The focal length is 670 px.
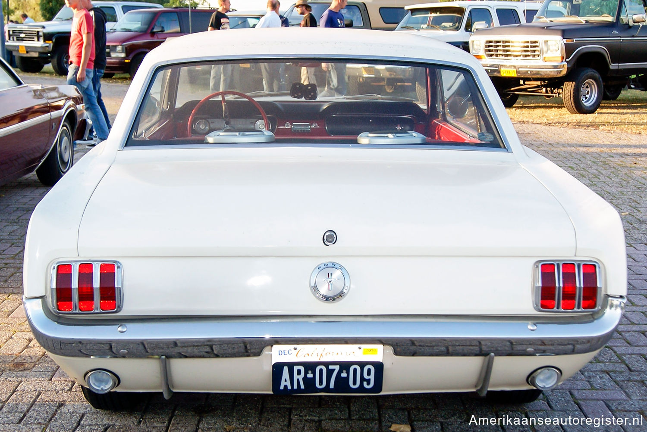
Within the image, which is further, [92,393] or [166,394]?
[92,393]

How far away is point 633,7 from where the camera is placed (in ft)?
41.2

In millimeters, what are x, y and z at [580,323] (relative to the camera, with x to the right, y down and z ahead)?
(884, 370, 2320)

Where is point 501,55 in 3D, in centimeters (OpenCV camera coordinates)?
(330, -298, 1251)

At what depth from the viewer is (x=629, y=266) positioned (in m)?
4.88

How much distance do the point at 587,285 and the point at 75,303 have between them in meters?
1.72

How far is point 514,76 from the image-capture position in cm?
1215

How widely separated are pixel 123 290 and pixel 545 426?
71.8 inches

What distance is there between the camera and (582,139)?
395 inches

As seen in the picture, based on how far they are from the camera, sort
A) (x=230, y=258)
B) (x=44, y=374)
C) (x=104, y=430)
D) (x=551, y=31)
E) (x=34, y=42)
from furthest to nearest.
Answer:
(x=34, y=42) > (x=551, y=31) > (x=44, y=374) > (x=104, y=430) > (x=230, y=258)

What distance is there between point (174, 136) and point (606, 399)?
2.39 metres

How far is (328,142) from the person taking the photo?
10.3 ft

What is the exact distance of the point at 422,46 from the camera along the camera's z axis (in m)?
3.31

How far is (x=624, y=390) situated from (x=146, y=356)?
223 centimetres

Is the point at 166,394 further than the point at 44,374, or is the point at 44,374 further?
the point at 44,374

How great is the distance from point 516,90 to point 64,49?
1097 centimetres

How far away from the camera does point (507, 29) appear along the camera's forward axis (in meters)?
12.5

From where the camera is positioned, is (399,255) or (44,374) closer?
(399,255)

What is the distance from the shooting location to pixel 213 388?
92.2 inches

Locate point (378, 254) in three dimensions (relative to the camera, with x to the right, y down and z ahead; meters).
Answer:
(0.18, 0.13, 2.20)

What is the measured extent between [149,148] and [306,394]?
1320 mm

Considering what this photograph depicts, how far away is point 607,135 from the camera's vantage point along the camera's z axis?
10.4 m

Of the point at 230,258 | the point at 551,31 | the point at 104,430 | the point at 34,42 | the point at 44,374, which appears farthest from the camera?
the point at 34,42
